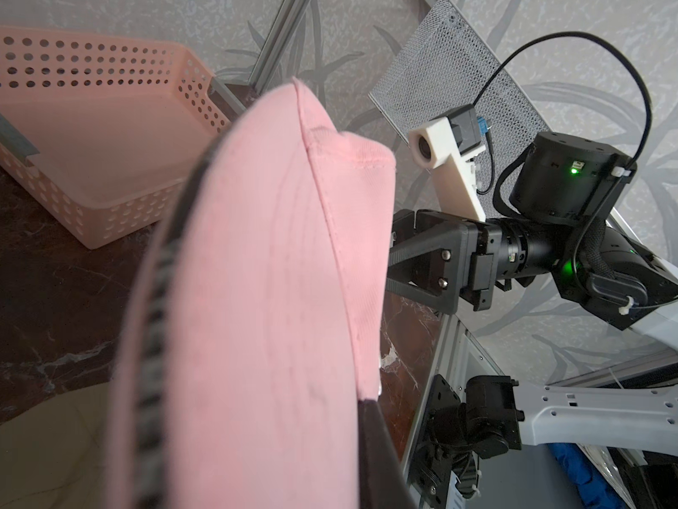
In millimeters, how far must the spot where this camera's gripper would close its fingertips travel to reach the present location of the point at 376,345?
23

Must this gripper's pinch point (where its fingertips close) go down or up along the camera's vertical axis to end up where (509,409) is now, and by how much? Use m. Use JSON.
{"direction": "down", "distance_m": 0.148}

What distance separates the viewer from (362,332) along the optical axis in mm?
92

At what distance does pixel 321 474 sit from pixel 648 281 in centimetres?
31.2

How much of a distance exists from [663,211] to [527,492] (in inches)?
21.72

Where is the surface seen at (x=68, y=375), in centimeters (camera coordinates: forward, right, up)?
(25.9, -23.5, -9.9)

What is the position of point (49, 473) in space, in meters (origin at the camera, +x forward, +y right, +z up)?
(0.226, -0.219, -0.156)

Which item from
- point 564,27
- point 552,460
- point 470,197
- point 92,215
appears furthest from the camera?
point 552,460

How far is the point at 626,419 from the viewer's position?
0.327 meters

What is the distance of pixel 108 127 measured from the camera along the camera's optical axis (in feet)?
1.316

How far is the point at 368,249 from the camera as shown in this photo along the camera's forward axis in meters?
0.098

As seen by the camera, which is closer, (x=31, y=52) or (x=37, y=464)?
(x=37, y=464)

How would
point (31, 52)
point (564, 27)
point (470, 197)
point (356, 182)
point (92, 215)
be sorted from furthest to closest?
point (564, 27) > point (31, 52) > point (92, 215) > point (470, 197) > point (356, 182)

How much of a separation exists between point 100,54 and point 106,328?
33.3 cm

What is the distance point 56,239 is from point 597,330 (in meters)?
0.917

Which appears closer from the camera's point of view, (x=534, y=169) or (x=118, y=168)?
(x=534, y=169)

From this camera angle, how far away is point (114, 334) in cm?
29.2

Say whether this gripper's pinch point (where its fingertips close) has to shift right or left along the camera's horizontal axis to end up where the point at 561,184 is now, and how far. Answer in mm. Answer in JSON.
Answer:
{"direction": "right", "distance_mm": 173}

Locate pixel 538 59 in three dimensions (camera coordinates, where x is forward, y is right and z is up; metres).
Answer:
(0.489, 0.353, 0.322)

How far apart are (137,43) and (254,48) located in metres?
0.321

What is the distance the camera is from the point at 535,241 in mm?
250

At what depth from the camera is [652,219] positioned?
19.35 inches

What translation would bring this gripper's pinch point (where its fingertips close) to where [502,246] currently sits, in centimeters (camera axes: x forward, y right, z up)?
(14.3, 13.6, 5.7)

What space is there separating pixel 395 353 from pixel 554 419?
24.2cm

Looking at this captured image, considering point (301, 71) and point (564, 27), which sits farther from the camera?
point (301, 71)

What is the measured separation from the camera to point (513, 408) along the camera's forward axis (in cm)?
37.9

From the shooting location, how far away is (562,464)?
2.144ft
